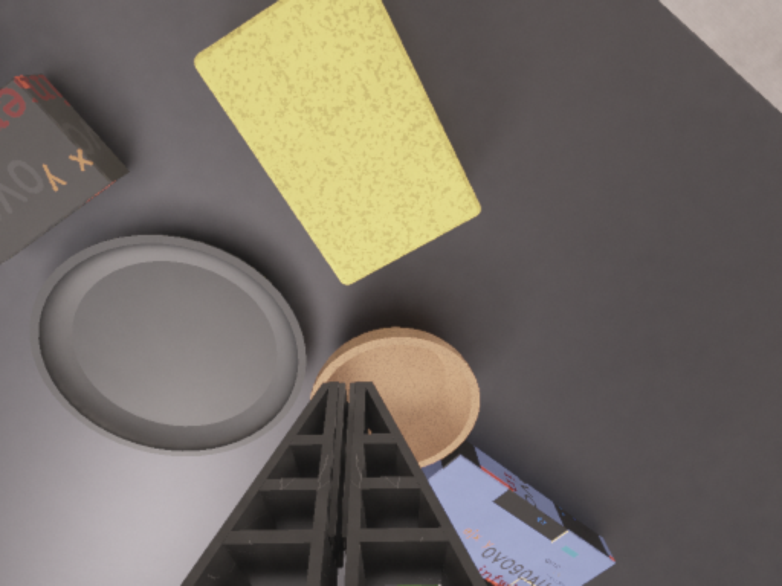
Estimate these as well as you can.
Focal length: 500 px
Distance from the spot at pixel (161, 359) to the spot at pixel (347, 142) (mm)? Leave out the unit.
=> 169
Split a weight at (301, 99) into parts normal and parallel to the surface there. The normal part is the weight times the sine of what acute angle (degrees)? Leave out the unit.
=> 90
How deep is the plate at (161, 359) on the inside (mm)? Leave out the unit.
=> 8
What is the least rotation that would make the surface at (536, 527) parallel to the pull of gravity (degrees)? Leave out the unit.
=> 90
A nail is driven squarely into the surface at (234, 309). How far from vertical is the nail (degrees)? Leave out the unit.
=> 0
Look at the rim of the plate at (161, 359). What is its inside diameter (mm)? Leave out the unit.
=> 135
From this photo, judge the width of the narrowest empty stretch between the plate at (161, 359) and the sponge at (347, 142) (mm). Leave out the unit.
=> 37
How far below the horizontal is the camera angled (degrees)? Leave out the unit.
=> 63
